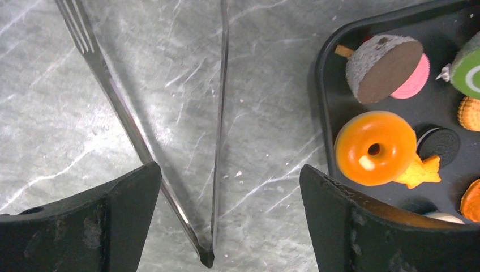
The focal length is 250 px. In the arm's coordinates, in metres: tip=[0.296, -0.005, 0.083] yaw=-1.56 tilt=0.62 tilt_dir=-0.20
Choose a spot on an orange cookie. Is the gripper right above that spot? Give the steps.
Orange cookie: at (472, 117)
Where the gripper would land: (220, 132)
Offset right in the image ≈ 0.249 m
Offset up in the image ≈ 0.013 m
Image right, in the arm's axes = (cos(yaw), sin(yaw)) = (cos(-1.56), sin(-1.56)) = (0.011, -1.000)
Image up, in the arm's axes = (-sin(yaw), cos(yaw)) = (1.000, 0.011)
Move = offset right × image right + offset up × image up = 0.249 × (0.011, -1.000) + 0.013 × (1.000, 0.011) = (0.016, -0.249) m
Goal = tip + move = (0.296, -0.005) + (0.016, -0.249) = (0.312, -0.254) m
Length of the move = √(0.016² + (-0.249)²) = 0.250 m
Lined up (within 0.02 m)? 0.250 ≥ 0.02, so no
